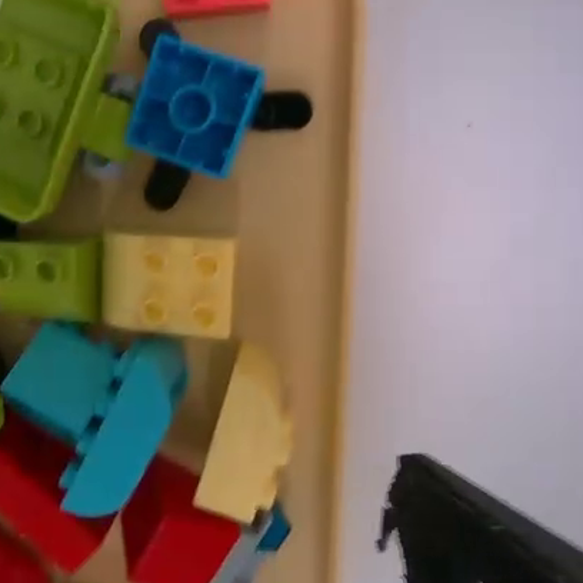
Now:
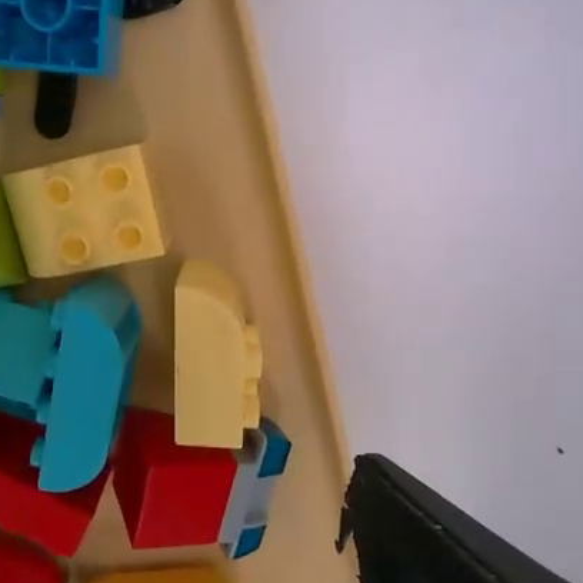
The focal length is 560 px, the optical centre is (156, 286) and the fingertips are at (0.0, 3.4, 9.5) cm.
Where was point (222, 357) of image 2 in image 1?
[256, 443]
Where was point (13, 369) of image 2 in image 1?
[69, 399]
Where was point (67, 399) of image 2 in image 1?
[111, 439]
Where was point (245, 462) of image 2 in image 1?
[247, 533]
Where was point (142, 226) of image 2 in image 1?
[217, 310]
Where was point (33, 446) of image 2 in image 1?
[65, 470]
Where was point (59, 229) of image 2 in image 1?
[145, 293]
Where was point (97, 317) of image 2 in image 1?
[157, 376]
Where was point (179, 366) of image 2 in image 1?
[216, 439]
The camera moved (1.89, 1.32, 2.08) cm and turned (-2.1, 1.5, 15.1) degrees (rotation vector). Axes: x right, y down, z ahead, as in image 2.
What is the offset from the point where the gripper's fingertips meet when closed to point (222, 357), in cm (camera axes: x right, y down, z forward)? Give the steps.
Match in image 1: (256, 443)
Lens distortion: small
With the camera's turn undone = (256, 443) rotated by (2.1, -1.5, -15.1) degrees = (275, 392)
Parallax in x = 275 − 222 = 53 px
Pixels from centre = 275 − 156 = 119 px
Depth = (focal length × move right − pixels from centre × move ahead) / parallax = (560 × 1.89 − 119 × 2.08) / 53 = (1058.4 − 247.52) / 53 = 810.88 / 53 = 15.3 cm
Right of the camera = (x − centre x) × depth / focal length = (222 − 156) × 15.3 / 560 = 1.8 cm
Down from the camera = (y − centre y) × depth / focal length = (357 − 286) × 15.3 / 560 = 1.9 cm
Offset = (right, down, depth) − fingertips = (1.8, 1.9, 15.3) − (0.0, 3.4, 9.5) = (1.8, -1.5, 5.8) cm
Between the fingers? no
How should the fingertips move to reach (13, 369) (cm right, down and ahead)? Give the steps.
Match in image 1: (69, 399)
Lens distortion: small
With the camera's turn undone = (69, 399) rotated by (2.1, -1.5, -15.1) degrees = (84, 399)
Parallax in x = 84 − 13 = 71 px
Pixels from centre = 84 − 156 = -72 px
Depth = (focal length × move right − pixels from centre × move ahead) / parallax = (560 × 1.89 − (-72) × 2.08) / 71 = (1058.4 − (-149.76)) / 71 = 1208.16 / 71 = 17.0 cm
Right of the camera = (x − centre x) × depth / focal length = (13 − 156) × 17.0 / 560 = -4.3 cm
Down from the camera = (y − centre y) × depth / focal length = (369 − 286) × 17.0 / 560 = 2.5 cm
Offset = (right, down, depth) − fingertips = (-4.3, 2.5, 17.0) − (0.0, 3.4, 9.5) = (-4.3, -0.9, 7.5) cm
Between the fingers? no
